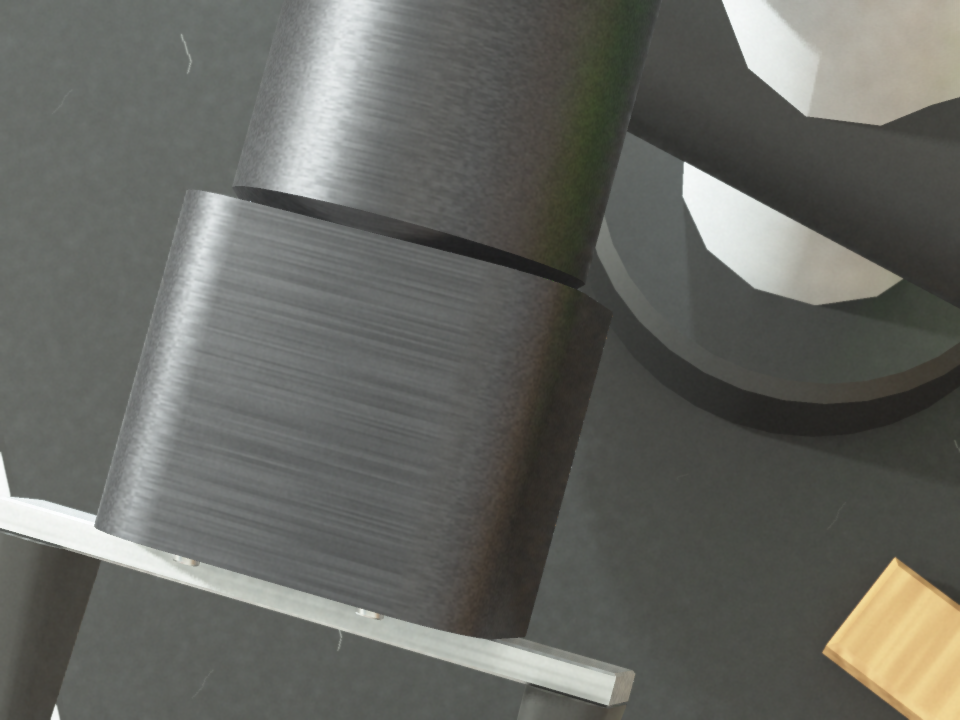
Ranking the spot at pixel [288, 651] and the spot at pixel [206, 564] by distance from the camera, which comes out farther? The spot at pixel [288, 651].
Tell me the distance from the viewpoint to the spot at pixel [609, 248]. 0.673 m.
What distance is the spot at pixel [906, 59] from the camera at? 0.521 m.
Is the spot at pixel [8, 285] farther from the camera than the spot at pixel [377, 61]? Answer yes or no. Yes.
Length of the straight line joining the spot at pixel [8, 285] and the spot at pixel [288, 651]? 0.129 m.
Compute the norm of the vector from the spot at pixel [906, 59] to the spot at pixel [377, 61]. 0.133 m.
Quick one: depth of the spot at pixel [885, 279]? 0.658 m.
